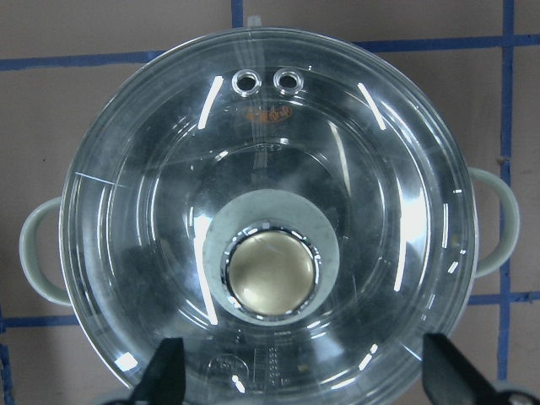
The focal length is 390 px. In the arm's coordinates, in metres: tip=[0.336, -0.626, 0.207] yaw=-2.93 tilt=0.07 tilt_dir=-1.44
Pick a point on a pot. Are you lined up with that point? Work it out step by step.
Pot: at (267, 202)
Where the gripper would land: (297, 325)
Gap right in the picture: about -0.012 m
Gap up in the picture: about 0.057 m
Picture right, in the arm's axes = (cos(yaw), sin(yaw)) = (cos(-2.93), sin(-2.93)) = (-0.978, -0.210)
Picture up, in the arm's axes = (-sin(yaw), cos(yaw)) = (0.210, -0.978)
Move = gap right * picture right + gap up * picture up = -0.012 * (-0.978, -0.210) + 0.057 * (0.210, -0.978) = (0.024, -0.053) m
Goal = tip + move = (0.336, -0.626) + (0.024, -0.053) = (0.360, -0.679) m
Length of the move = sqrt(0.024^2 + (-0.053)^2) = 0.058 m
Lined up (within 0.02 m)? 0.058 >= 0.02, so no
